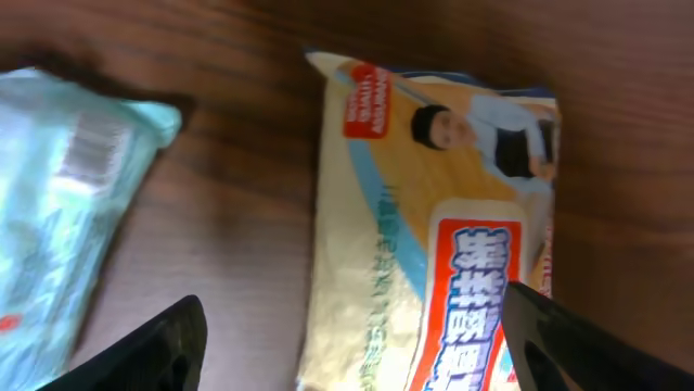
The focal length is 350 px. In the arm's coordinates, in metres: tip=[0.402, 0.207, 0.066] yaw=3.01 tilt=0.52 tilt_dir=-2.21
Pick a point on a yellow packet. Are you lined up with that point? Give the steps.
Yellow packet: pixel (435, 239)
Going straight down, the gripper lands at: (302, 270)
Offset right in the image ≈ 0.043 m
Offset up in the image ≈ 0.019 m
Image right, in the arm's axes = (cos(yaw), sin(yaw)) = (cos(3.01), sin(3.01)) = (-0.991, 0.131)
Image up, in the arm's axes = (-sin(yaw), cos(yaw)) = (-0.131, -0.991)
Move = offset right × image right + offset up × image up = 0.043 × (-0.991, 0.131) + 0.019 × (-0.131, -0.991) = (-0.045, -0.013) m
New position = tip + move = (0.402, 0.207) + (-0.045, -0.013) = (0.357, 0.194) m
Length of the move = √((-0.045)² + (-0.013)²) = 0.047 m
Lined up (within 0.02 m)? 0.047 ≥ 0.02, so no
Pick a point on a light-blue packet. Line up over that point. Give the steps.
Light-blue packet: pixel (65, 217)
Going straight down, the gripper lands at: (302, 270)
Offset right in the image ≈ -0.081 m
Offset up in the image ≈ 0.028 m
Image right, in the arm's axes = (cos(yaw), sin(yaw)) = (cos(3.01), sin(3.01)) = (-0.991, 0.131)
Image up, in the arm's axes = (-sin(yaw), cos(yaw)) = (-0.131, -0.991)
Move = offset right × image right + offset up × image up = -0.081 × (-0.991, 0.131) + 0.028 × (-0.131, -0.991) = (0.077, -0.038) m
New position = tip + move = (0.402, 0.207) + (0.077, -0.038) = (0.479, 0.169) m
Length of the move = √(0.077² + (-0.038)²) = 0.086 m
Lined up before the move (within 0.02 m)? 0.086 ≥ 0.02, so no
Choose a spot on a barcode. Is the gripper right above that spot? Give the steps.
Barcode: pixel (93, 152)
Going straight down, the gripper lands at: (302, 270)
Offset right in the image ≈ -0.074 m
Offset up in the image ≈ 0.049 m
Image right, in the arm's axes = (cos(yaw), sin(yaw)) = (cos(3.01), sin(3.01)) = (-0.991, 0.131)
Image up, in the arm's axes = (-sin(yaw), cos(yaw)) = (-0.131, -0.991)
Move = offset right × image right + offset up × image up = -0.074 × (-0.991, 0.131) + 0.049 × (-0.131, -0.991) = (0.067, -0.058) m
New position = tip + move = (0.402, 0.207) + (0.067, -0.058) = (0.469, 0.149) m
Length of the move = √(0.067² + (-0.058)²) = 0.089 m
Lined up (within 0.02 m)? 0.089 ≥ 0.02, so no
